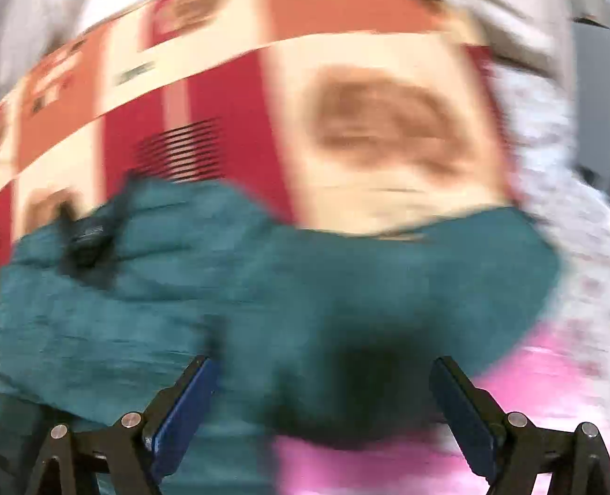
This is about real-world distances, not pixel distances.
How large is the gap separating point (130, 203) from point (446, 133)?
1.263 feet

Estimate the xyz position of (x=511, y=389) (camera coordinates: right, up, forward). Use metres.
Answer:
(0.165, -0.109, 0.166)

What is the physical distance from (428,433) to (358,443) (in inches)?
2.36

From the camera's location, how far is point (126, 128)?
0.325 m

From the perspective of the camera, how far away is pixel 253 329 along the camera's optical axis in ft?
0.752

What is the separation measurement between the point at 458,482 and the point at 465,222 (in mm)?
234

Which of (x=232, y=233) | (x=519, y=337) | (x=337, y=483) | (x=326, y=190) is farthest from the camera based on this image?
(x=326, y=190)

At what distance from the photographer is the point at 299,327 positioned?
0.207 m

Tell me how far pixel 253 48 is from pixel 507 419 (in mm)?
421

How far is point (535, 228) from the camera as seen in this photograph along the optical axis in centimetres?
23.3

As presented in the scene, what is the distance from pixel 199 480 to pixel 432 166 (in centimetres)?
37.7

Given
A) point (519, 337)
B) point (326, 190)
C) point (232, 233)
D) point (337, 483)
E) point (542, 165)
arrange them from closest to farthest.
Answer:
point (337, 483) < point (519, 337) < point (232, 233) < point (326, 190) < point (542, 165)

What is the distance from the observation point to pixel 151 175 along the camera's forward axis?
12.47 inches

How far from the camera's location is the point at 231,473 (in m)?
0.158

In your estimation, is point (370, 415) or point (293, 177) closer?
point (370, 415)

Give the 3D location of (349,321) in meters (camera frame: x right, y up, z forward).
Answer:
(0.032, -0.053, 0.200)

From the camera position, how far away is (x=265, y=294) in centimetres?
24.1

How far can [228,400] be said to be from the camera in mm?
217

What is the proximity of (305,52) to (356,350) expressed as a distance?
0.344 m

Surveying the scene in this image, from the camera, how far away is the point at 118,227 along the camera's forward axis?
0.972 ft

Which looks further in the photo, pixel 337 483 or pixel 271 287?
pixel 271 287

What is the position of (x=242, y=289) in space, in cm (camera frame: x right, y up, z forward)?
(-5.8, -3.8, 26.1)
